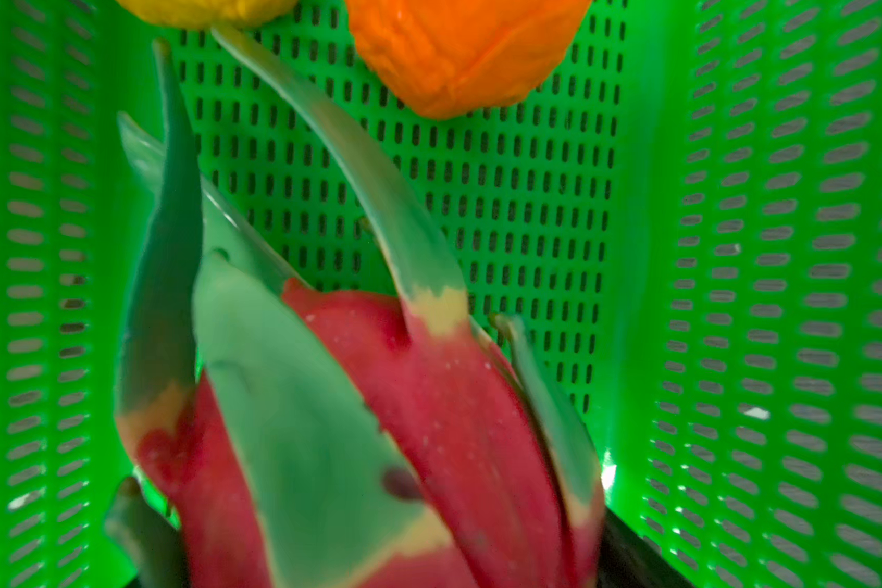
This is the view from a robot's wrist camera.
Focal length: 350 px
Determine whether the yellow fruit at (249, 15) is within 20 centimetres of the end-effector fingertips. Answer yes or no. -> yes
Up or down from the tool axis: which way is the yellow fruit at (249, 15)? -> up
